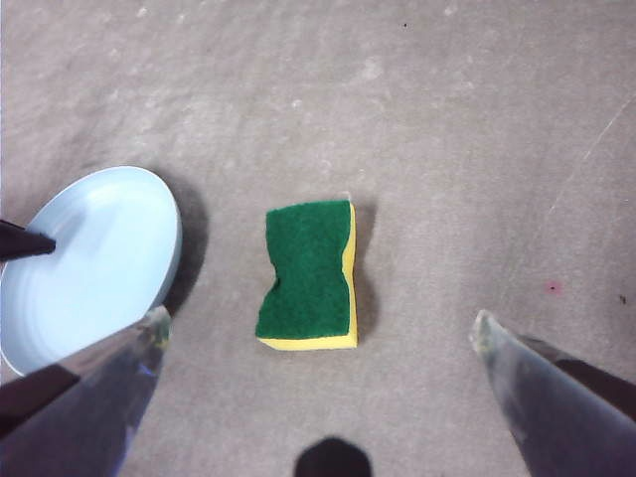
| tool tip to the plate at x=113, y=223 along axis (centimetres) | 29 |
| the plate horizontal side vs hand | left |
| fingertips → the sponge (centimetres) | 16 |
